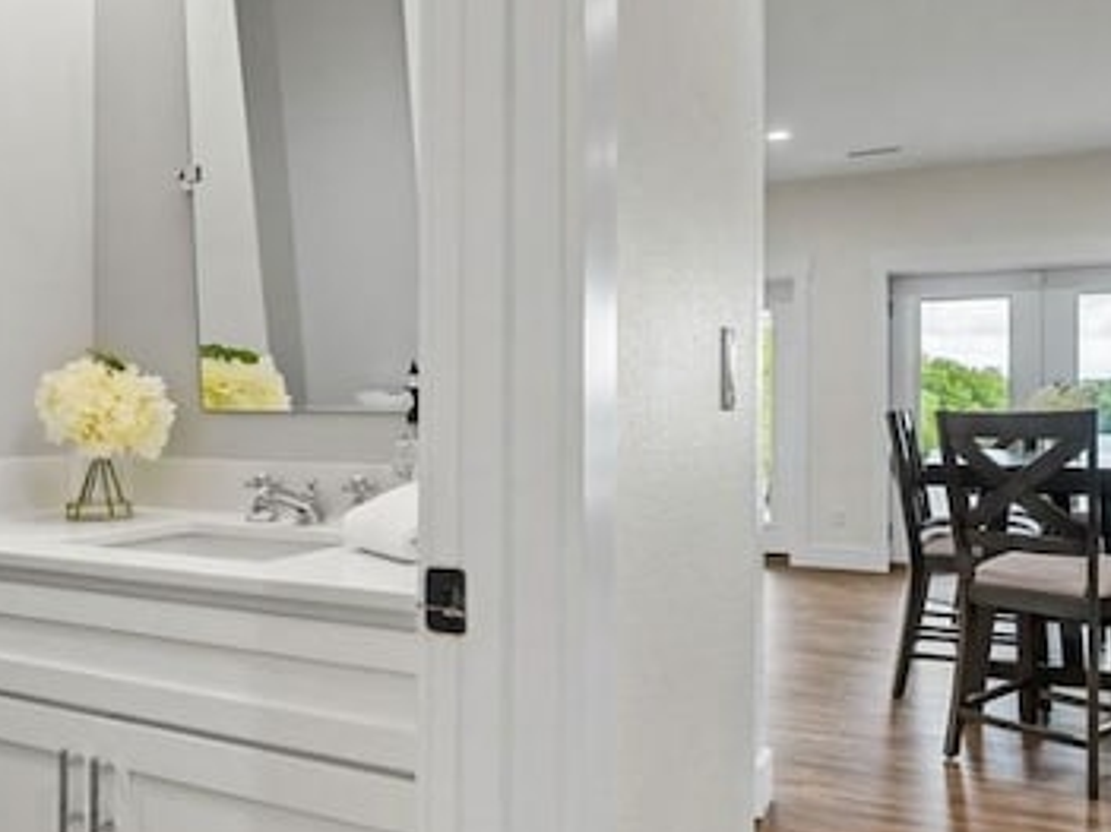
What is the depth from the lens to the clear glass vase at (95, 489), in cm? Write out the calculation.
Opposite edges: (64, 507), (134, 507)
True size across the line of sight ≈ 13.0 cm
Size in the image = 134 − 64 = 70 px
Focal length ≈ 1100 px
Distance = focal length × true size / size in the image = 1100 × 13.0 / 70 = 204.3 cm
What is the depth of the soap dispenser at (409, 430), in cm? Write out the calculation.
Opposite edges: (413, 360), (403, 482)
True size across the line of sight ≈ 21.1 cm
Size in the image = √((413 − 403)² + (482 − 360)²) = 122 px
Distance = focal length × true size / size in the image = 1100 × 21.1 / 122 = 190.2 cm
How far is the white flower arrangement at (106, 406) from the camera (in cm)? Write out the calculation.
Opposite edges: (34, 405), (176, 405)
True size across the line of sight ≈ 25.3 cm
Size in the image = 176 − 34 = 142 px
Distance = focal length × true size / size in the image = 1100 × 25.3 / 142 = 196.0 cm
